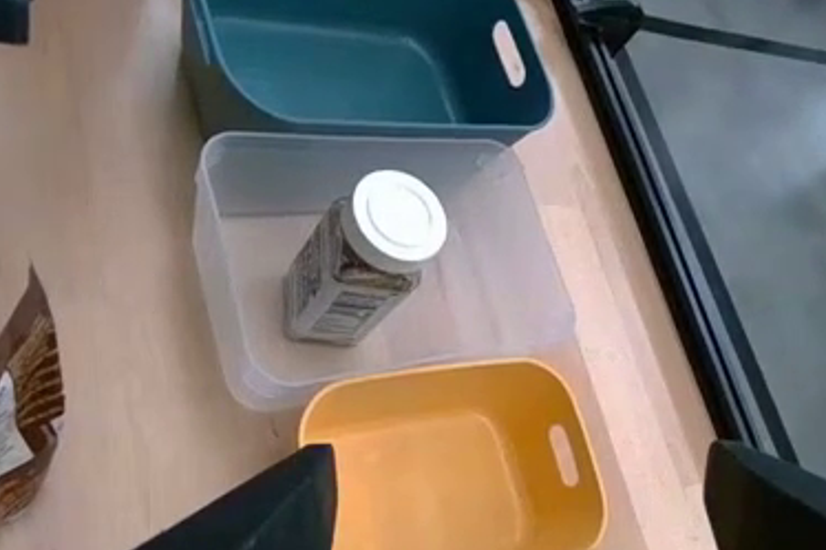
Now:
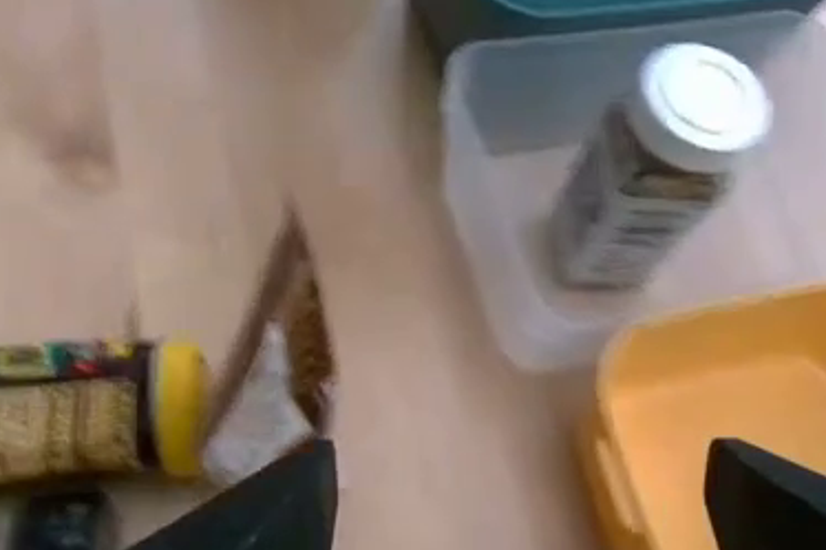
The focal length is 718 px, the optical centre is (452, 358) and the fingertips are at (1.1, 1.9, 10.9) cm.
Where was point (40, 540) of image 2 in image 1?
out of view
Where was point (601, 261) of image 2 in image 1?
[319, 324]
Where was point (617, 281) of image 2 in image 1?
[333, 339]
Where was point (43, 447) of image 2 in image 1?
out of view
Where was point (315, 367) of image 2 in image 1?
[47, 405]
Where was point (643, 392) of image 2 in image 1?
[343, 435]
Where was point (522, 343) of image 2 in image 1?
[243, 388]
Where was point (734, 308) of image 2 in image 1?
[420, 373]
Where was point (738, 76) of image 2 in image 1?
[428, 202]
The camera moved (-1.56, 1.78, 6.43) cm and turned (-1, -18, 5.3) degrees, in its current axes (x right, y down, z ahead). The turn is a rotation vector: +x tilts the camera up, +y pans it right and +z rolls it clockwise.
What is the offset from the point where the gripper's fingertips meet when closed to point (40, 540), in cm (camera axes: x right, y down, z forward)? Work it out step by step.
In image 1: out of view, so can't triangulate
Estimated depth ~ 21.5 cm
Right of the camera = (x - centre x) * depth / focal length = (40 - 452) * 21.5 / 718 = -12.3 cm
Down from the camera = (y - centre y) * depth / focal length = (540 - 358) * 21.5 / 718 = 5.4 cm
From the fingertips = (right, down, depth) - fingertips = (-12.3, 5.4, 21.5) - (1.1, 1.9, 10.9) = (-13.4, 3.5, 10.6) cm
Would closing now pinch that exact spot? no
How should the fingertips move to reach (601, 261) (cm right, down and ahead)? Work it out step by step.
In image 1: (319, 324)
Lens distortion: small
Without the rotation = (319, 324) rotated by (1, 18, -5.3) degrees = (543, 314)
Disparity in x = 543 - 601 = -58 px
Pixels from centre = 543 - 452 = 91 px
Depth = (focal length * move right - pixels from centre * move ahead) / disparity = (718 * (-1.56) - 91 * 6.43) / (-58) = (-1120.08 - 585.13) / (-58) = -1705.21 / (-58) = 29.4 cm
Right of the camera = (x - centre x) * depth / focal length = (601 - 452) * 29.4 / 718 = 6.1 cm
Down from the camera = (y - centre y) * depth / focal length = (261 - 358) * 29.4 / 718 = -4.0 cm
From the fingertips = (right, down, depth) - fingertips = (6.1, -4.0, 29.4) - (1.1, 1.9, 10.9) = (5.0, -5.9, 18.5) cm
Would closing now pinch that exact spot? no
